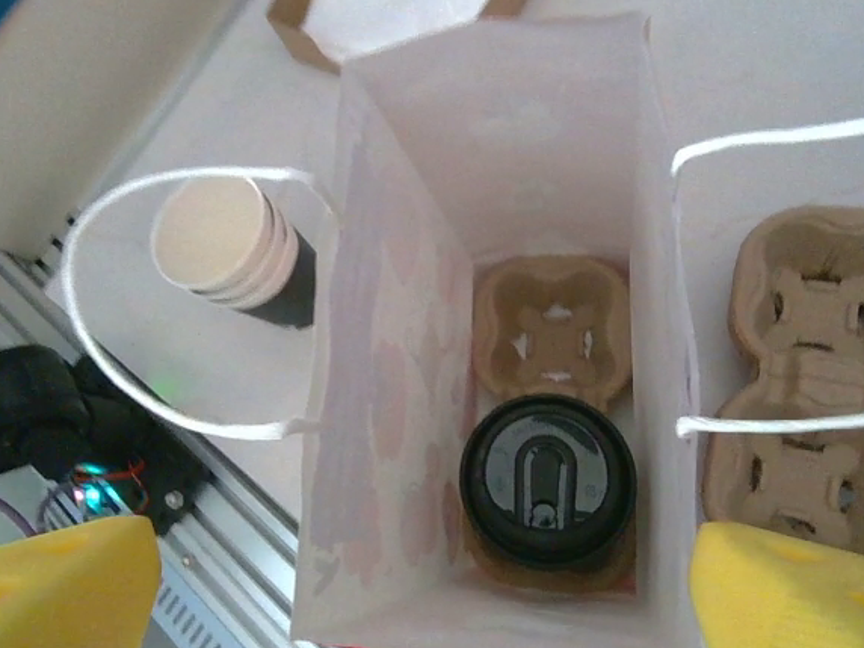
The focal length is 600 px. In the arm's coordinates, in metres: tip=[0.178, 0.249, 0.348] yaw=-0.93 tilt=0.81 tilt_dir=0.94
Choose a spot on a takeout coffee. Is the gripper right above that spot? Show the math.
Takeout coffee: at (547, 479)
Going straight down, the gripper lands at: (547, 527)
Error right in the picture ≈ 0.001 m
Error up in the picture ≈ 0.023 m
Picture right, in the arm's axes = (cos(yaw), sin(yaw)) = (cos(-0.93), sin(-0.93)) = (0.598, -0.802)
Picture up, in the arm's axes = (-sin(yaw), cos(yaw)) = (0.802, 0.598)
Move = error right · picture right + error up · picture up = 0.001 · (0.598, -0.802) + 0.023 · (0.802, 0.598) = (0.019, 0.013) m
Target = tip + move = (0.178, 0.249) + (0.019, 0.013) = (0.197, 0.262) m
Length of the move = √(0.019² + 0.013²) = 0.023 m
Lined up (within 0.02 m)? 0.023 ≥ 0.02, so no
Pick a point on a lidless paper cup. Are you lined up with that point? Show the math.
Lidless paper cup: at (225, 251)
Going straight down, the gripper lands at: (547, 527)
Error right in the picture ≈ -0.191 m
Error up in the picture ≈ 0.166 m
Picture right, in the arm's axes = (cos(yaw), sin(yaw)) = (cos(-0.93), sin(-0.93)) = (0.598, -0.802)
Picture up, in the arm's axes = (-sin(yaw), cos(yaw)) = (0.802, 0.598)
Move = error right · picture right + error up · picture up = -0.191 · (0.598, -0.802) + 0.166 · (0.802, 0.598) = (0.019, 0.252) m
Target = tip + move = (0.178, 0.249) + (0.019, 0.252) = (0.197, 0.501) m
Length of the move = √(0.019² + 0.252²) = 0.253 m
Lined up (within 0.02 m)? 0.253 ≥ 0.02, so no
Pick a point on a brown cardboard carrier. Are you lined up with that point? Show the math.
Brown cardboard carrier: at (811, 388)
Going straight down, the gripper lands at: (547, 527)
Error right in the picture ≈ 0.142 m
Error up in the picture ≈ 0.073 m
Picture right, in the arm's axes = (cos(yaw), sin(yaw)) = (cos(-0.93), sin(-0.93)) = (0.598, -0.802)
Picture up, in the arm's axes = (-sin(yaw), cos(yaw)) = (0.802, 0.598)
Move = error right · picture right + error up · picture up = 0.142 · (0.598, -0.802) + 0.073 · (0.802, 0.598) = (0.143, -0.070) m
Target = tip + move = (0.178, 0.249) + (0.143, -0.070) = (0.321, 0.179) m
Length of the move = √(0.143² + (-0.070)²) = 0.159 m
Lined up (within 0.02 m)? 0.159 ≥ 0.02, so no
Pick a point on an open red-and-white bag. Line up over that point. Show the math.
Open red-and-white bag: at (388, 336)
Going straight down, the gripper lands at: (547, 527)
Error right in the picture ≈ -0.061 m
Error up in the picture ≈ 0.084 m
Picture right, in the arm's axes = (cos(yaw), sin(yaw)) = (cos(-0.93), sin(-0.93)) = (0.598, -0.802)
Picture up, in the arm's axes = (-sin(yaw), cos(yaw)) = (0.802, 0.598)
Move = error right · picture right + error up · picture up = -0.061 · (0.598, -0.802) + 0.084 · (0.802, 0.598) = (0.031, 0.099) m
Target = tip + move = (0.178, 0.249) + (0.031, 0.099) = (0.209, 0.348) m
Length of the move = √(0.031² + 0.099²) = 0.104 m
Lined up before moving (within 0.02 m)? 0.104 ≥ 0.02, so no
